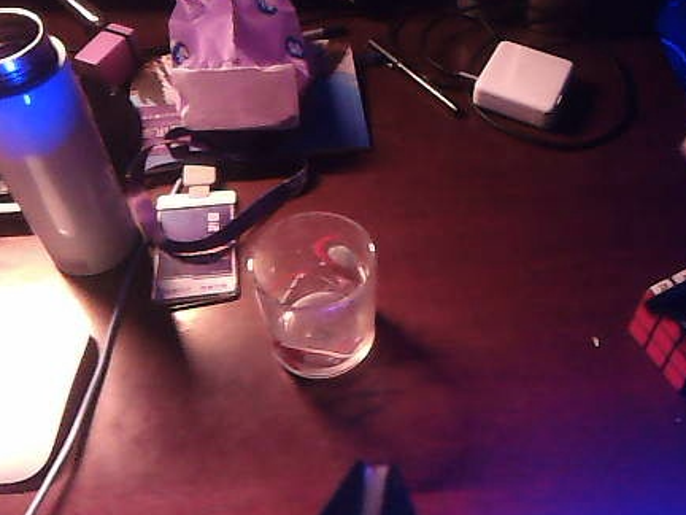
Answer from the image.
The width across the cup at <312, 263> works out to 3.0 inches.
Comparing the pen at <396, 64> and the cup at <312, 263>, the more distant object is the pen.
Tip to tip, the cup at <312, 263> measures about 4.5 inches.
